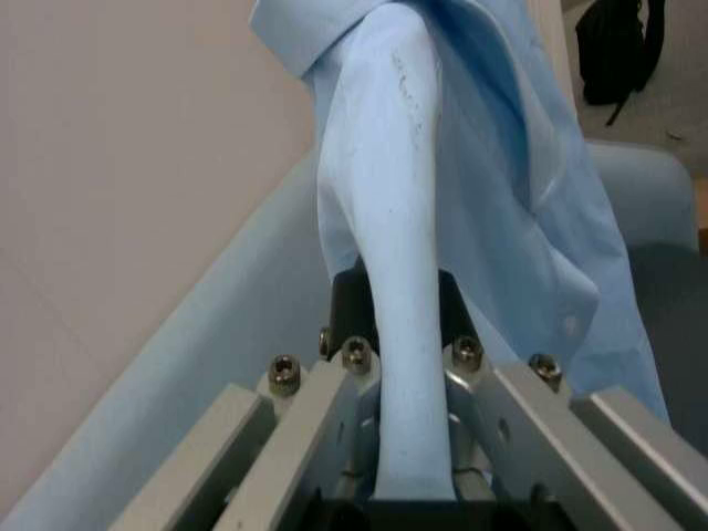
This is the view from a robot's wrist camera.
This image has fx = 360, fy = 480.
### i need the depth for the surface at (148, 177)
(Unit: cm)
Approximately 61.0cm.

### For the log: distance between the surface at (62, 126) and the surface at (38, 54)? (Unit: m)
Around 0.074m, point to point.

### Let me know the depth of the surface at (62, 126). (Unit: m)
That's 0.515m.

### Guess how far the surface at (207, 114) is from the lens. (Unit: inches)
27.6in, roughly.

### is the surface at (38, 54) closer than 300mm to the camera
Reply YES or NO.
NO

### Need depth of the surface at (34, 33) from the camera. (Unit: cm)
I'd estimate 49.3cm.

